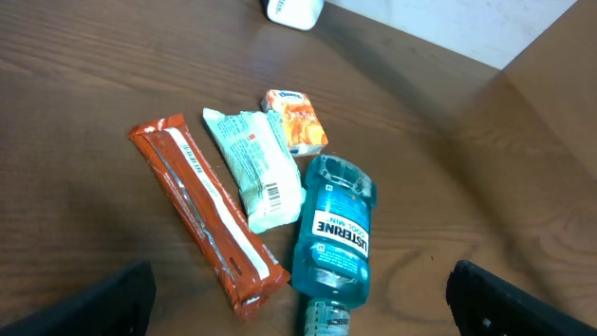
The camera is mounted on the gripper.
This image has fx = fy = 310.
At what distance from the camera does the surface at column 121, row 126 appear?
a) 263 mm
b) 395 mm
Answer: a
At what distance from the camera does the surface at column 408, row 99 appear?
a) 857 mm
b) 539 mm
Answer: b
At what distance from the camera does the surface at column 503, row 26 appear?
a) 242 mm
b) 793 mm
c) 438 mm
Answer: b
At what distance from the camera does the surface at column 98, row 112 appear?
a) 162 mm
b) 260 mm
c) 672 mm
d) 418 mm
Answer: b
At what distance from the camera does the surface at column 334, row 181 appear?
a) 285 mm
b) 138 mm
Answer: a
